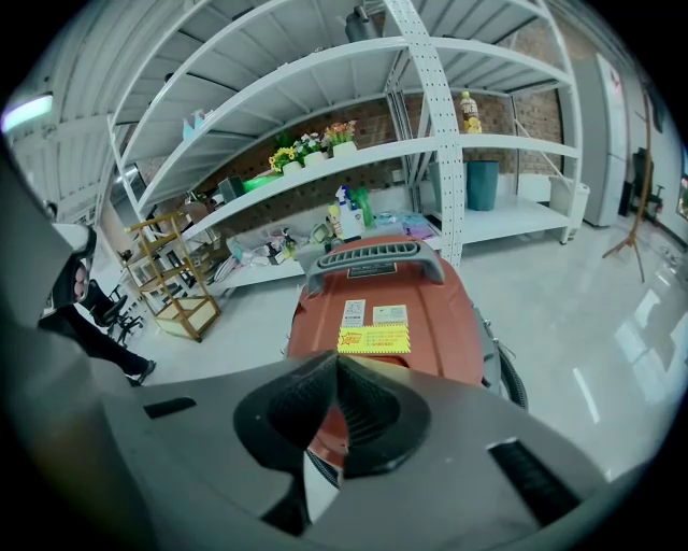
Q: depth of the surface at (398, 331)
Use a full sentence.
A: The depth of the surface at (398, 331) is 13.2cm.
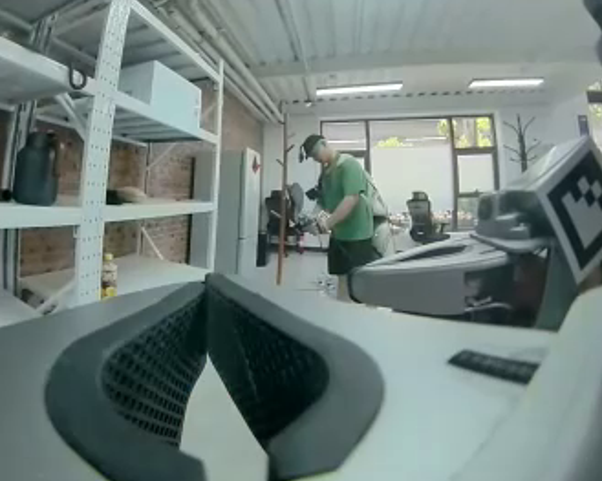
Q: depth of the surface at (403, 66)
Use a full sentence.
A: The depth of the surface at (403, 66) is 330.3cm.
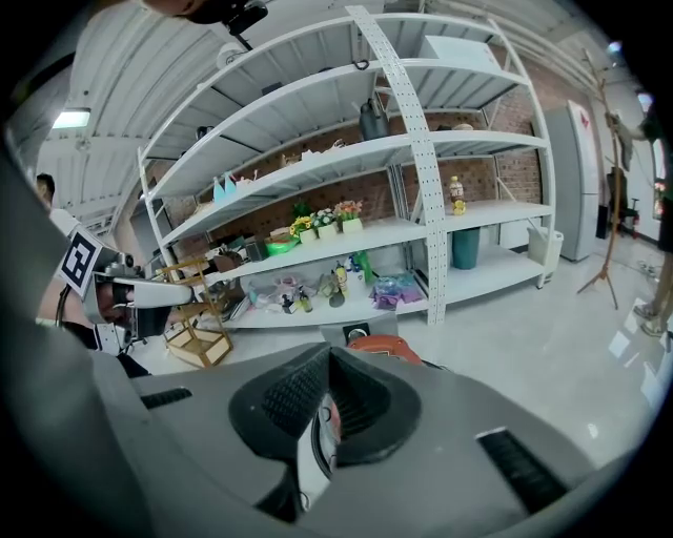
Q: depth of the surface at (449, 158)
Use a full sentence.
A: The depth of the surface at (449, 158) is 95.5cm.
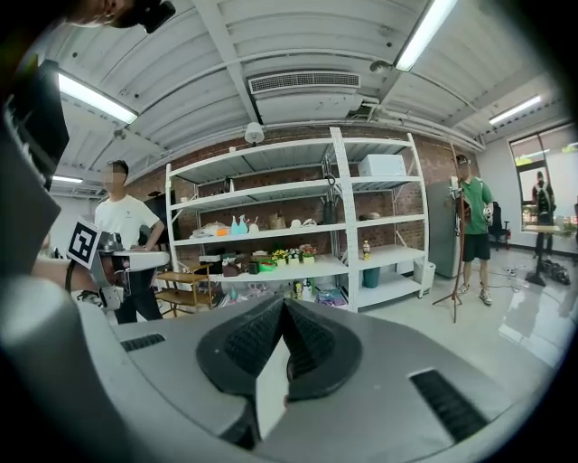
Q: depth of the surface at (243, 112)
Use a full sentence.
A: The depth of the surface at (243, 112) is 169.9cm.
